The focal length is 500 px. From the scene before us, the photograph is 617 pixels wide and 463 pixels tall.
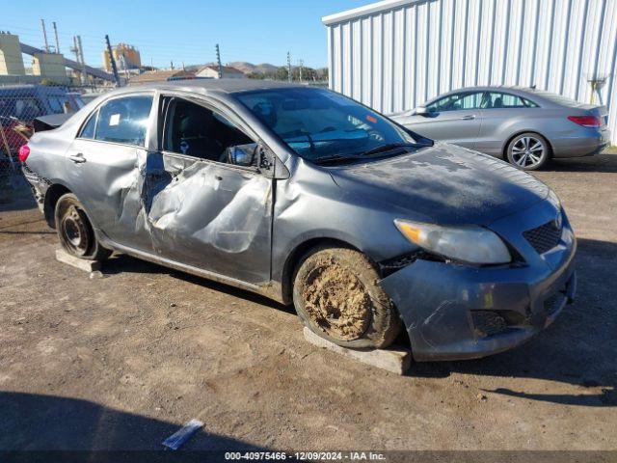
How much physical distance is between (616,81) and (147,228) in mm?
10742

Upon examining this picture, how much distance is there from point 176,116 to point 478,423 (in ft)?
9.63

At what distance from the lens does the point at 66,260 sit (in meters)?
5.00

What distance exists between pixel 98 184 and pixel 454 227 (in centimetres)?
300

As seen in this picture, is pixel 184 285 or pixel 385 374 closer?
pixel 385 374

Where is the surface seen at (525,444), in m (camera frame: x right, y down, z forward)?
(1.02, 0.99, 2.33)

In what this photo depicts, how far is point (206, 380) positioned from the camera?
9.66ft

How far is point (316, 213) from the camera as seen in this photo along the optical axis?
9.62 ft

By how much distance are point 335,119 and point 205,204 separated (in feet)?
3.87

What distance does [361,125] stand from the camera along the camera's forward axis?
12.7ft

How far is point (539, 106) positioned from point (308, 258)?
6590mm

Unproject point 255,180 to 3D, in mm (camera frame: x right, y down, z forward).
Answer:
(-341, -328, 3240)

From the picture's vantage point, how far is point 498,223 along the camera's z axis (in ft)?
8.72

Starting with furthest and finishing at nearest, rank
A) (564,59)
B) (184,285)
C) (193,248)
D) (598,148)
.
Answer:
(564,59), (598,148), (184,285), (193,248)

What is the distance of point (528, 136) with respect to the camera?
816 centimetres

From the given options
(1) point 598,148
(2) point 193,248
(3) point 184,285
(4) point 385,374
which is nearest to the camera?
(4) point 385,374

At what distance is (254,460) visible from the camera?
2309 mm

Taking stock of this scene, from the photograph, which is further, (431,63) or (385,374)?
(431,63)

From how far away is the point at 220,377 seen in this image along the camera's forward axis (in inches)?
117

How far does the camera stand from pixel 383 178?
2.96 m

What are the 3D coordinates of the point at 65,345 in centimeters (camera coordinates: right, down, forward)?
(-167, 78, 343)

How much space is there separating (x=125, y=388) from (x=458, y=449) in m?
1.85

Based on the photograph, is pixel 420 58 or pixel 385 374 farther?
pixel 420 58
